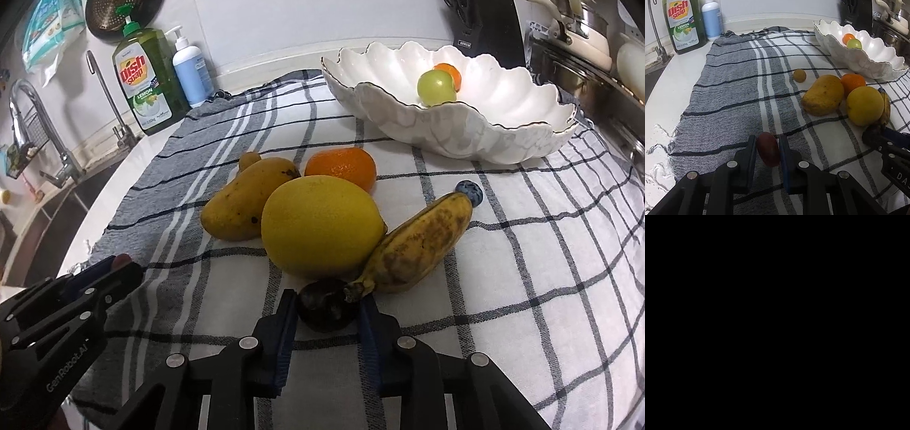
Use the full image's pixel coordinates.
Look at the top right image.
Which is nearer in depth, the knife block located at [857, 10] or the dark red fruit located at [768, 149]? It's the dark red fruit.
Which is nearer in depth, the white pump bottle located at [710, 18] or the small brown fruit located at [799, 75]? It's the small brown fruit.
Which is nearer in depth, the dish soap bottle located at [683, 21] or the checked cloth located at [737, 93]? It's the checked cloth.
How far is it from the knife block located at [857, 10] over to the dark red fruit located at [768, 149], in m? Approximately 0.595 meters.
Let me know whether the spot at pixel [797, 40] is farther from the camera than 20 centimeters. Yes
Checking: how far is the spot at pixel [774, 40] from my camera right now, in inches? About 13.9 inches from the camera.
